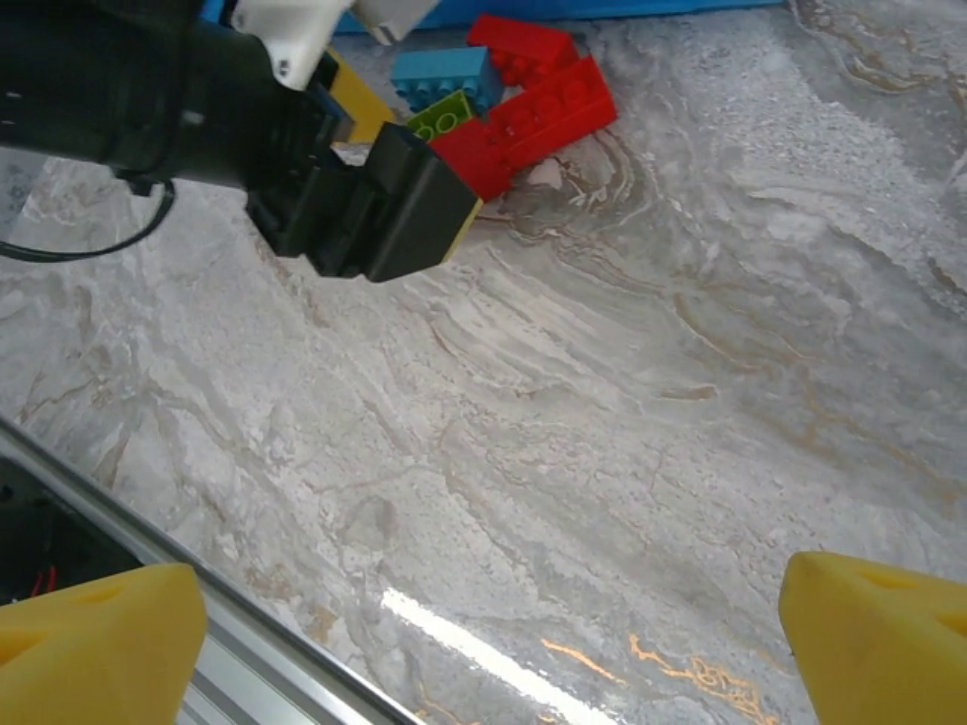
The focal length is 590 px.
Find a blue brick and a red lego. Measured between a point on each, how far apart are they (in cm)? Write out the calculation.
Blue brick: pixel (425, 76), depth ≈ 34.8 cm
Red lego: pixel (529, 52), depth ≈ 32.2 cm
Difference in the image plane ≈ 6.0 cm
Depth difference = 34.8 - 32.2 = 2.6 cm
Distance = √(difference in the image plane² + depth difference²) = √(6.0² + 2.6²) = 6.5 cm
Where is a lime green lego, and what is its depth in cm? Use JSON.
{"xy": [451, 112], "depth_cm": 33.8}
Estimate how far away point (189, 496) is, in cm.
38.7
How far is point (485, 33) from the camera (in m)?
0.338
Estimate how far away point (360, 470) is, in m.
0.338
